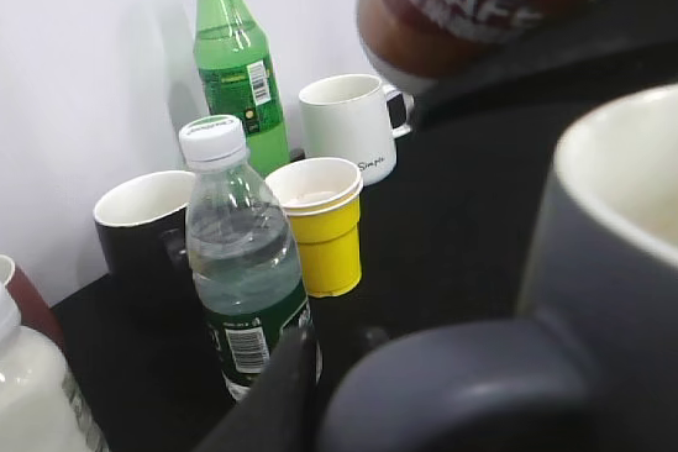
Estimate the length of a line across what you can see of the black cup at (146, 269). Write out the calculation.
True size ≈ 11.8 cm
Endpoints: (143, 175), (148, 322)
Size in the image = √((148 - 143)² + (322 - 175)²) = 147 px
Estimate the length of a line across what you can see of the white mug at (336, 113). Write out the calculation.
True size ≈ 10.6 cm
Endpoints: (298, 95), (394, 142)
Size in the image = √((394 - 298)² + (142 - 95)²) = 107 px
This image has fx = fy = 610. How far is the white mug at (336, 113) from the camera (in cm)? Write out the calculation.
Distance = focal length × true size / size in the image = 610 × 10.6 / 107 = 60.4 cm
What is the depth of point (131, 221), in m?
0.467
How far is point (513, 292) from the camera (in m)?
0.409
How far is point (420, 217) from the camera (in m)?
0.516
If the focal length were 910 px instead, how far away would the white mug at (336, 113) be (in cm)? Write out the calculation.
Distance = focal length × true size / size in the image = 910 × 10.6 / 107 = 90.1 cm
